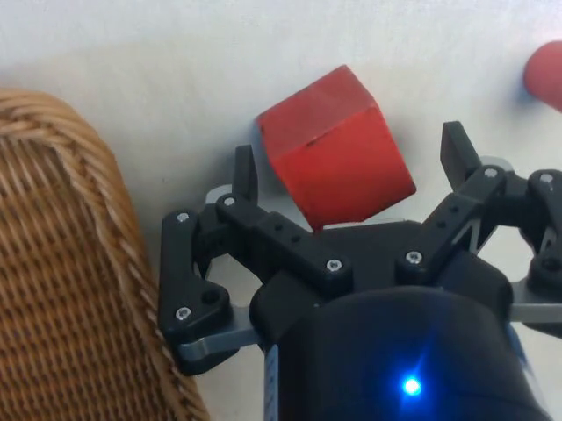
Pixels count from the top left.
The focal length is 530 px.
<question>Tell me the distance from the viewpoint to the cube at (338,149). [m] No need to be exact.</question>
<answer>approx. 0.22 m</answer>
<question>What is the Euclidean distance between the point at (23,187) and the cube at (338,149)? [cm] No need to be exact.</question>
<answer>approx. 14 cm</answer>
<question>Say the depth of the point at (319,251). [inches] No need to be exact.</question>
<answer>approx. 6 in</answer>
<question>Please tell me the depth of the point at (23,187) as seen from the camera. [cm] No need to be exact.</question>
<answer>approx. 24 cm</answer>
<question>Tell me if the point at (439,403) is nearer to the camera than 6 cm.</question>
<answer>no</answer>
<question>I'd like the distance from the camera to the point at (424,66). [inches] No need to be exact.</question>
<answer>approx. 10 in</answer>
